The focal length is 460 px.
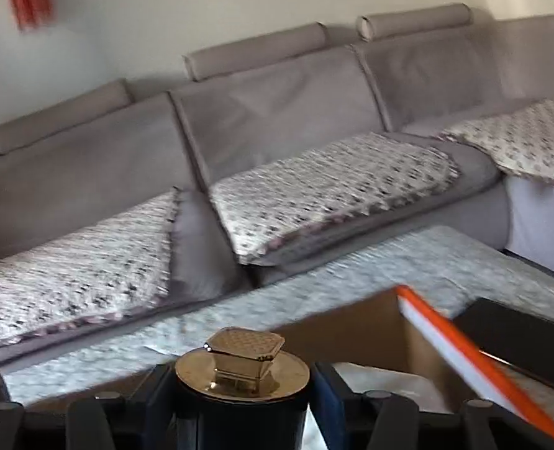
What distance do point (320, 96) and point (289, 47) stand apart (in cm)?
16.4

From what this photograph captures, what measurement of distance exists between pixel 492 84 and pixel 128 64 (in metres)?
1.13

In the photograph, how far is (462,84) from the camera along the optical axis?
1346 mm

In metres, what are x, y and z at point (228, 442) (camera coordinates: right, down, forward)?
(-0.011, 0.049, 0.096)

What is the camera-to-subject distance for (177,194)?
106.3 centimetres

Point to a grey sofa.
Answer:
(173, 192)

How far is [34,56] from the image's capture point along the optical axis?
3.613 feet

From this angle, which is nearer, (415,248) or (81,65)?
(415,248)

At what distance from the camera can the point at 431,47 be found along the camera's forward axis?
4.328 feet

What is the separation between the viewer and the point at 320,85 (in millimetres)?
1263

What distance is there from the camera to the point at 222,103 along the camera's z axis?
1.22 meters

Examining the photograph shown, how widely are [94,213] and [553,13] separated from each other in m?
1.50

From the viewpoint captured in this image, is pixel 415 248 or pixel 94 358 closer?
pixel 94 358

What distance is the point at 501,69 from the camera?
1.36m

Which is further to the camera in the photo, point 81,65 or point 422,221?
point 81,65

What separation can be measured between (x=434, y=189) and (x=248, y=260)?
34.7 cm

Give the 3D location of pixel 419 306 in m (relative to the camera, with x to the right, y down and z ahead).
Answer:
(0.066, 0.036, 0.205)

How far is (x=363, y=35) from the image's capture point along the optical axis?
1.32 metres
